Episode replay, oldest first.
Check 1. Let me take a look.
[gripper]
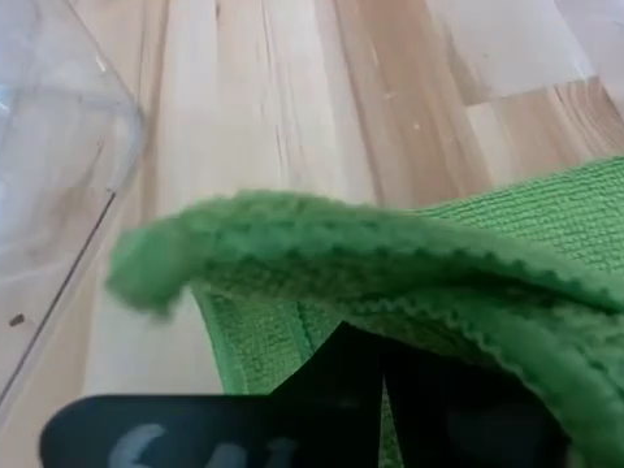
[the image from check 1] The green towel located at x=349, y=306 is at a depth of 77 mm.
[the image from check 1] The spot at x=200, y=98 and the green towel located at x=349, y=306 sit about 123 mm from each other.
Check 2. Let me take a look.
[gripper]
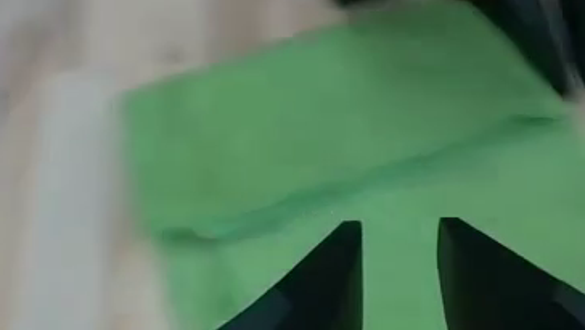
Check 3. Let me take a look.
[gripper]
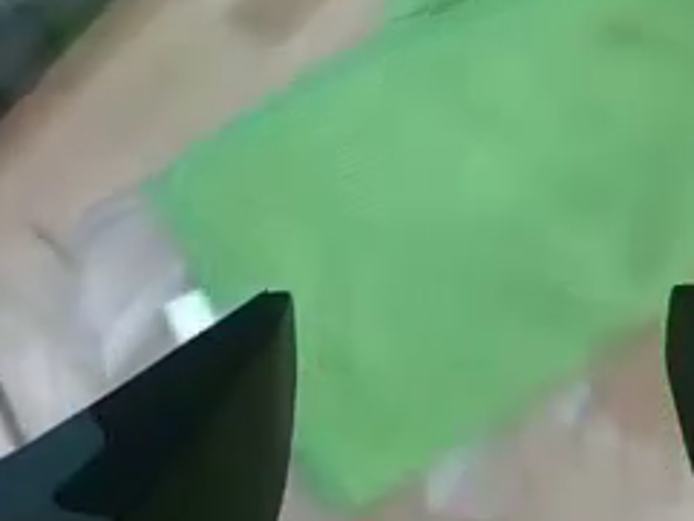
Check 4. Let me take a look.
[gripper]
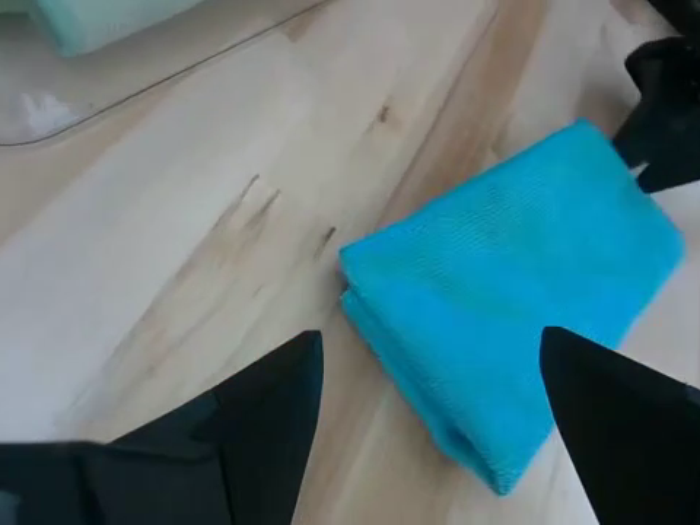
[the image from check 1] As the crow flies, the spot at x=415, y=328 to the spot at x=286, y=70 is 124 mm.
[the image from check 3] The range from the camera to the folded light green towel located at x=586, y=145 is 260 mm.
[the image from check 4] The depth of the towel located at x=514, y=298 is 194 mm.
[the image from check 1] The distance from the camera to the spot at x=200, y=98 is 168 mm.
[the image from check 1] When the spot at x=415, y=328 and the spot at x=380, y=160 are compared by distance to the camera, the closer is the spot at x=415, y=328.
